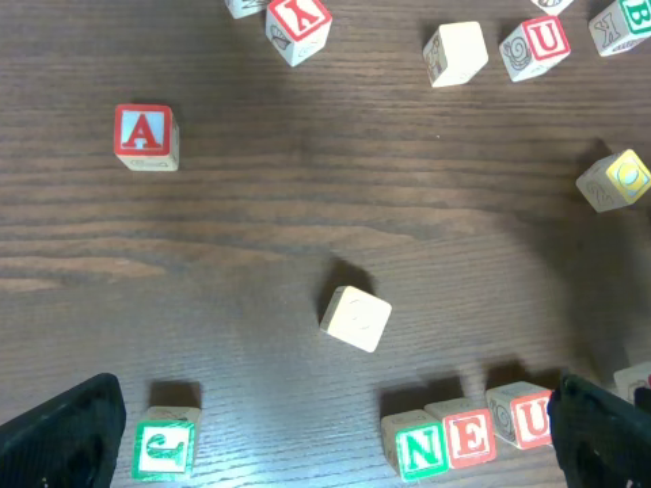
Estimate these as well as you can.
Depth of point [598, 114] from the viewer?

33.5cm

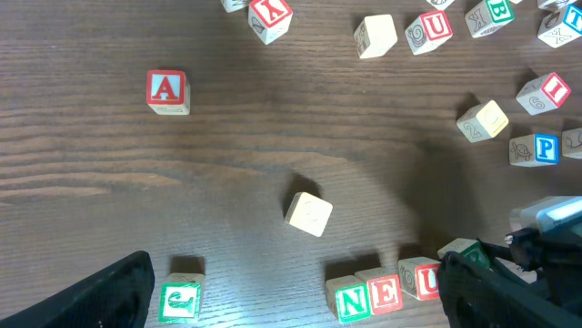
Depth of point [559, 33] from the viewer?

34.5cm

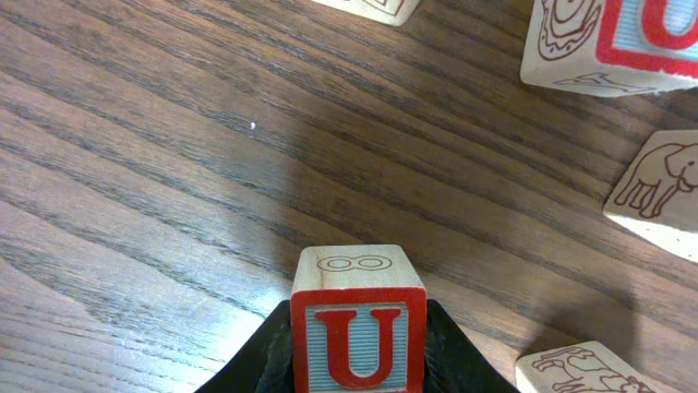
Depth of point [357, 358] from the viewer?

7.5cm

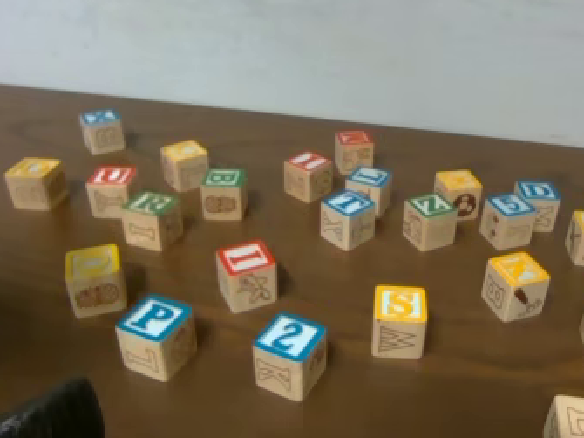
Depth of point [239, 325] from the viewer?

35.6cm

